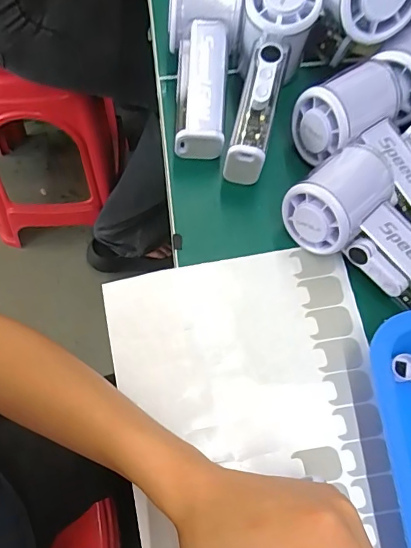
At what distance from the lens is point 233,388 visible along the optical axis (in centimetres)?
31.6

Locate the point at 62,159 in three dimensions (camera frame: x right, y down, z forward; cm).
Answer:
(-42.8, -30.0, 131.6)

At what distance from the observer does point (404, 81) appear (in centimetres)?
40.1

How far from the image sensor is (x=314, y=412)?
312 mm

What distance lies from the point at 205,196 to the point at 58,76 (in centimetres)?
57.8

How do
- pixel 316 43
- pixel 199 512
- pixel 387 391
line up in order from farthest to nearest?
pixel 316 43
pixel 387 391
pixel 199 512

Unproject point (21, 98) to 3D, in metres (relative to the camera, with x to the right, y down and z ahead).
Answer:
(-0.348, -0.300, 0.860)

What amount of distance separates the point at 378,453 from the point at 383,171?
0.204 meters

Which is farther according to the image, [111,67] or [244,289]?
[111,67]

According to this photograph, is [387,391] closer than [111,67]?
Yes

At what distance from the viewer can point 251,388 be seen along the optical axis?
0.317m

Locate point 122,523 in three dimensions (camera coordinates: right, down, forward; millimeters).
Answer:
(-118, 361, 528)

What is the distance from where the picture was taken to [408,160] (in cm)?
38.2

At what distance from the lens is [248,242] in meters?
0.382

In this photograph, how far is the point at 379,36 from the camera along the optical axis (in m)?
0.400

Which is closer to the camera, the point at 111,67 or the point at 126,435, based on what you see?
the point at 126,435

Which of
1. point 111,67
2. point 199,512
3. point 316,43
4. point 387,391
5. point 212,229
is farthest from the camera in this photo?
point 111,67

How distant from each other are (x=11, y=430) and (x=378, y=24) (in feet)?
1.632

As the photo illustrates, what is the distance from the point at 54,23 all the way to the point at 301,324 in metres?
0.647

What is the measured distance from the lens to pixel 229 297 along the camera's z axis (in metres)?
0.352

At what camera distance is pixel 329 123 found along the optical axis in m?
0.379

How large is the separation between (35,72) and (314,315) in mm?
714

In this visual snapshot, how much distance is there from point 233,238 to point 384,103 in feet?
0.476
